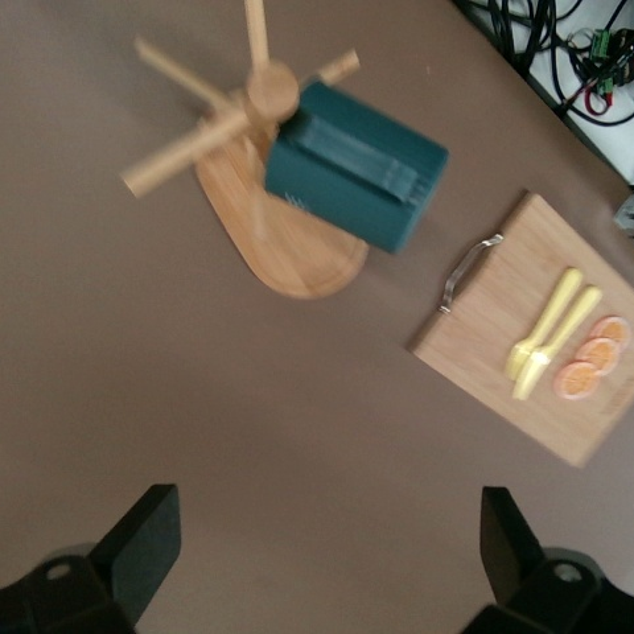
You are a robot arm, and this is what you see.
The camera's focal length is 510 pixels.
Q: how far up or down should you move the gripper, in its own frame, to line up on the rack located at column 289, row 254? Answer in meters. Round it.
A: up 0.10 meters
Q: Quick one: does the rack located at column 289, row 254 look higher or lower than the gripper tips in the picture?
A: higher
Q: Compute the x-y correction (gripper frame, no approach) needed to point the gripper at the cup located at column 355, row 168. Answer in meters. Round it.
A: right 0.01 meters and up 0.14 meters
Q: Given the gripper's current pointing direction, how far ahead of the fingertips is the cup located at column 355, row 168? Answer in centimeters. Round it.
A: 14 centimeters
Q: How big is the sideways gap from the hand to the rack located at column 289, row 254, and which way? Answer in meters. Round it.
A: left 0.07 meters
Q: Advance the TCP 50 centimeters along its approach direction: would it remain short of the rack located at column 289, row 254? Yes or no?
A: no
